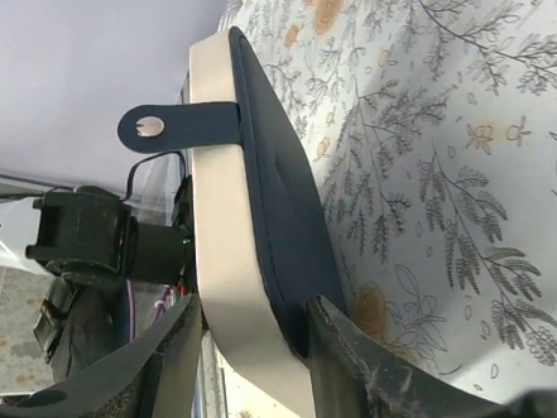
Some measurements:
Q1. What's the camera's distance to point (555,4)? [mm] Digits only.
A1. 190

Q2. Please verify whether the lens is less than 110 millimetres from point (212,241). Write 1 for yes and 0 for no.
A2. 0

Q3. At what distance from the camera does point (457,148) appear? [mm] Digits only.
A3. 218

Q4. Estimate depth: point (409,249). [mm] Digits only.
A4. 232

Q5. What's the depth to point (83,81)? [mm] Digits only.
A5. 683

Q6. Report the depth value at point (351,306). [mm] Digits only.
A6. 263

